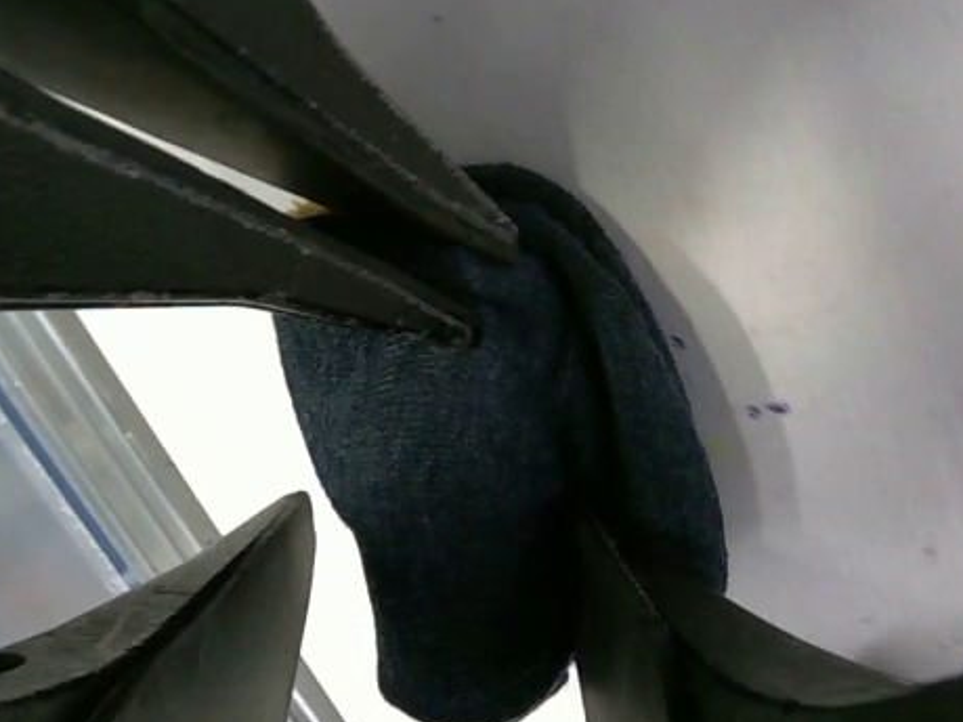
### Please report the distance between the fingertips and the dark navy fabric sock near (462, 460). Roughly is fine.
Around 4 cm to the dark navy fabric sock near (462, 460).

